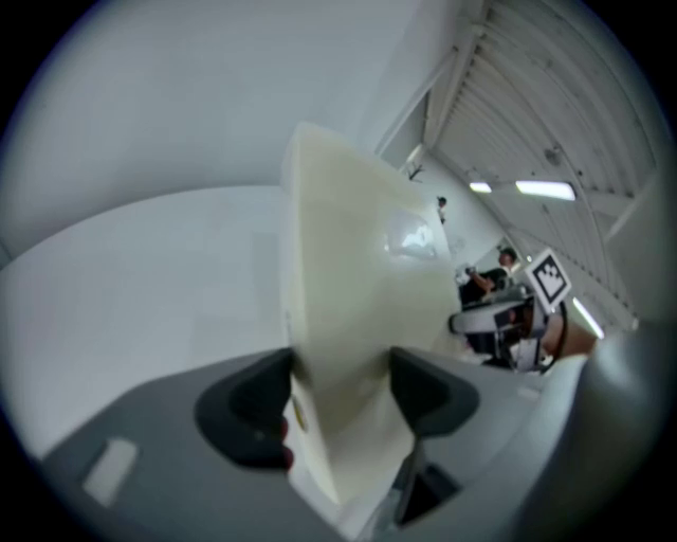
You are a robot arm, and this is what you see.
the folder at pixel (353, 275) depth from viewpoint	0.10 m
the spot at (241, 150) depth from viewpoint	0.35 m
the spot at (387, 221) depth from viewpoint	0.12 m
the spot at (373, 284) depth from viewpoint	0.10 m
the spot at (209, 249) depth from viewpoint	0.21 m
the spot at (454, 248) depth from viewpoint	4.58 m
